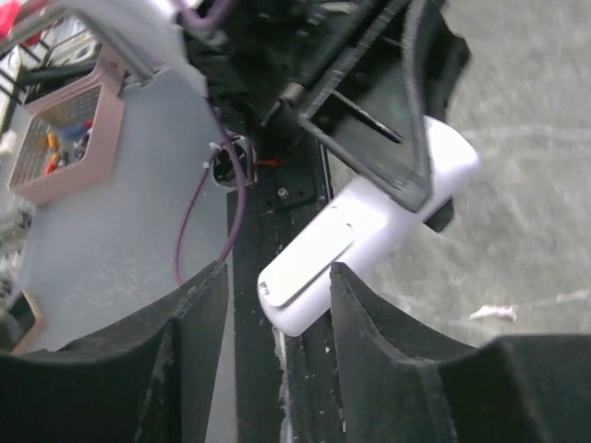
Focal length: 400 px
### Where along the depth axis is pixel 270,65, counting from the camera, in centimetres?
The range from the camera to pixel 270,65 is 30.1 centimetres.

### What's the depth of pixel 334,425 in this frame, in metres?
From where the picture was taken, pixel 334,425 is about 0.343 metres away.

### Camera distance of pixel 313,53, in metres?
Seen from the camera, pixel 313,53 lies at a depth of 0.248 metres.

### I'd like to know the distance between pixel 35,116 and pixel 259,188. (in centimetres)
The distance separating pixel 35,116 and pixel 259,188 is roughly 52.2 centimetres.

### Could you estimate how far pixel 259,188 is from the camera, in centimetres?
In camera coordinates, pixel 259,188 has a depth of 48.4 centimetres.

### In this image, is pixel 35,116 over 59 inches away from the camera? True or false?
false

